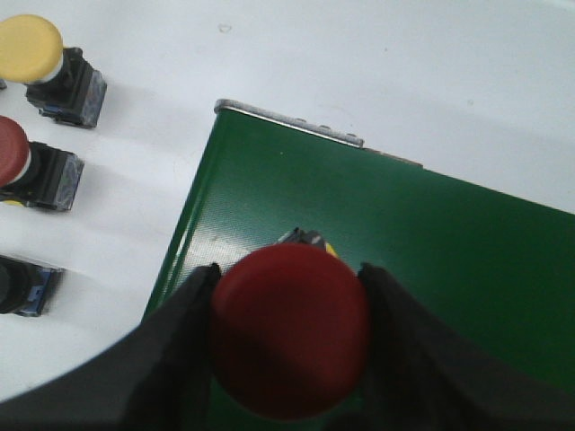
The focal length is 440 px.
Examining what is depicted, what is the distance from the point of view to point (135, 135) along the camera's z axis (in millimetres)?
295

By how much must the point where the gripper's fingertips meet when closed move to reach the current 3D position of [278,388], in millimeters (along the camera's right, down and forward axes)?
(-2, 9, -19)

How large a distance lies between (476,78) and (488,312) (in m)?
0.174

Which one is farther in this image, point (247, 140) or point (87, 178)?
point (87, 178)

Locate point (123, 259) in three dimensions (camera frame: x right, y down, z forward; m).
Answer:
(-0.103, 0.039, 0.279)

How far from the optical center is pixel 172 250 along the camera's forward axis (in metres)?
0.217

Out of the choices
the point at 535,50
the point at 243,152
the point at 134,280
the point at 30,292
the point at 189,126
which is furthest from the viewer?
the point at 535,50

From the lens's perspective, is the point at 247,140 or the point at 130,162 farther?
the point at 130,162

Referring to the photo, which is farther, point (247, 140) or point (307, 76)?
point (307, 76)

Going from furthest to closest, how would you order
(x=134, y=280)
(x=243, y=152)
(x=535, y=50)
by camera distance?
1. (x=535, y=50)
2. (x=134, y=280)
3. (x=243, y=152)

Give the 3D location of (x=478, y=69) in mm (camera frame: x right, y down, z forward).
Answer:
(134, -90, 315)

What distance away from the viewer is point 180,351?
0.076 meters

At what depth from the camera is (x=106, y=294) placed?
27.5 centimetres

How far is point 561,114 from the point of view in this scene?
31.1 cm

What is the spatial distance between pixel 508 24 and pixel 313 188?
215 mm

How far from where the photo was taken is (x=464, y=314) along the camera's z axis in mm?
215

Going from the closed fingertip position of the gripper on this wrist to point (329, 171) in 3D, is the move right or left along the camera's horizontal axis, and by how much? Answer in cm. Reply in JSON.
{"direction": "right", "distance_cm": 2.1}

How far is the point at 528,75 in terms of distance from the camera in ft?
1.037

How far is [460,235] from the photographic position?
222 mm

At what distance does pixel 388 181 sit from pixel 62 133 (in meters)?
0.212

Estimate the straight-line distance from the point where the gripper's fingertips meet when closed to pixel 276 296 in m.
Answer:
0.019

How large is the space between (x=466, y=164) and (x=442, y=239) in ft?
0.332

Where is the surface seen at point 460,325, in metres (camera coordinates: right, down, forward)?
(0.082, 0.061, 0.213)

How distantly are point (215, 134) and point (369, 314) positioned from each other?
6.01 inches

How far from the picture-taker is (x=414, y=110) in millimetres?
307

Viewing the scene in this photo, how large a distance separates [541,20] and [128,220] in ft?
1.060

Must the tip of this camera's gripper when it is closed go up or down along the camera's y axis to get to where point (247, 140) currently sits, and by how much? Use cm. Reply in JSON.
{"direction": "up", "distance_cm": 6.2}
